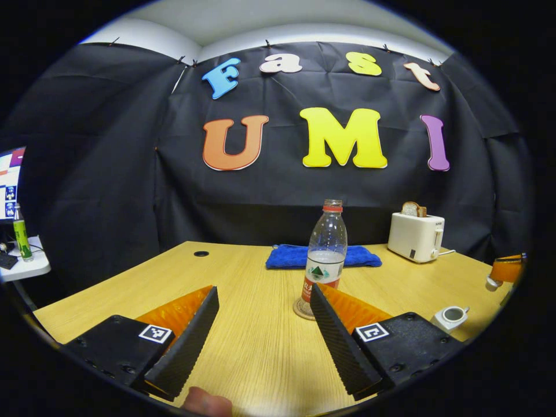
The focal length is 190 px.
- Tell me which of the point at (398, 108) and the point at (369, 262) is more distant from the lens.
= point at (398, 108)
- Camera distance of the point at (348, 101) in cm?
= 61
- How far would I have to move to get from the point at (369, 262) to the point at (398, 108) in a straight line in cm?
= 75
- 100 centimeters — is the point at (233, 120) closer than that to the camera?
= Yes
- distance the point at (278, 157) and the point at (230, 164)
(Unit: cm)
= 19
